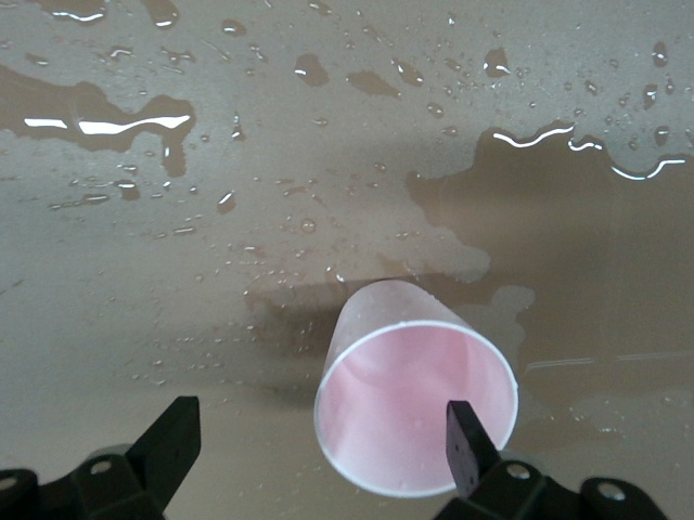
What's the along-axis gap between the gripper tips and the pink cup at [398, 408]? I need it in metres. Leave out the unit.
0.049

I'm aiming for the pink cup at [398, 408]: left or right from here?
right

